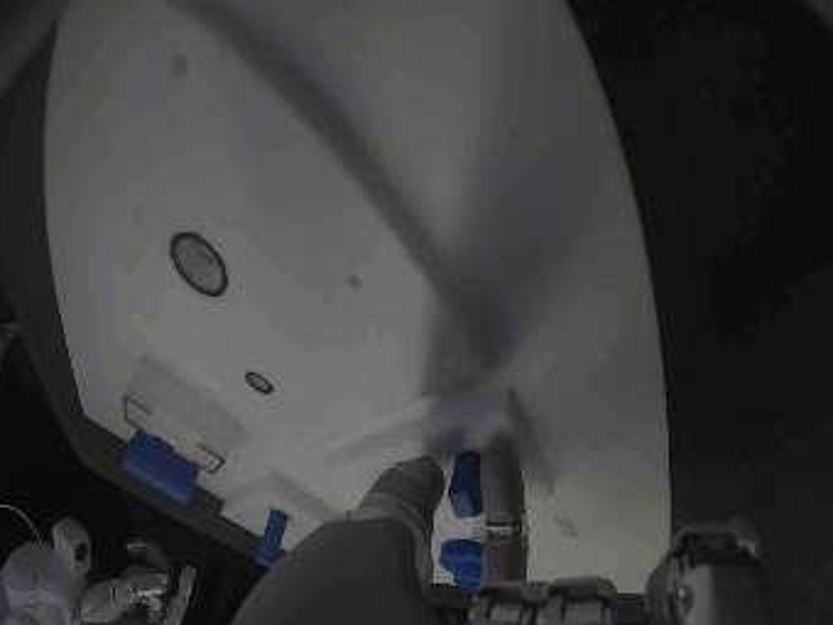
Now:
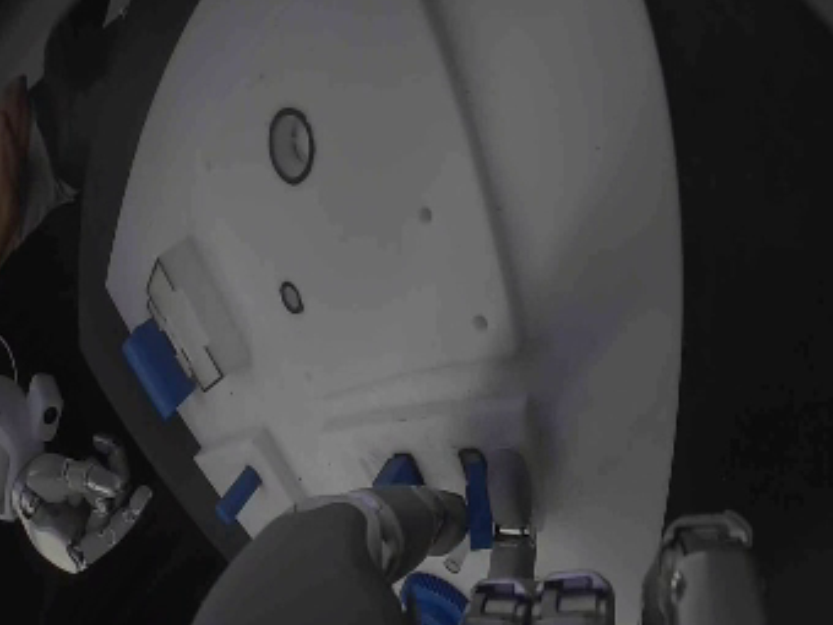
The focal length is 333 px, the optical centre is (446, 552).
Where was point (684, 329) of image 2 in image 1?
[654, 289]
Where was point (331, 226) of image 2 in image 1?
[269, 318]
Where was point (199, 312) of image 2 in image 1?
[181, 418]
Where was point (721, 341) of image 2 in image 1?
[698, 288]
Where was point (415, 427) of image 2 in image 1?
[408, 447]
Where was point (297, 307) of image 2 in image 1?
[267, 388]
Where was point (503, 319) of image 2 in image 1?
[462, 347]
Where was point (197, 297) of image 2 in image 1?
[173, 407]
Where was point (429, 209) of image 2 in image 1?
[356, 276]
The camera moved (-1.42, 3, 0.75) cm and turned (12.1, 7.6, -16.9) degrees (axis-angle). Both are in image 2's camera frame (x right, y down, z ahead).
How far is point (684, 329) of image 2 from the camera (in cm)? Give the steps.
In image 1: (654, 289)
Lens distortion: too large to triangulate
Estimated depth ≈ 7.5 cm
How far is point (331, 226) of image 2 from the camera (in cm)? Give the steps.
In image 1: (269, 318)
Lens distortion: too large to triangulate
Estimated depth ≈ 8.8 cm
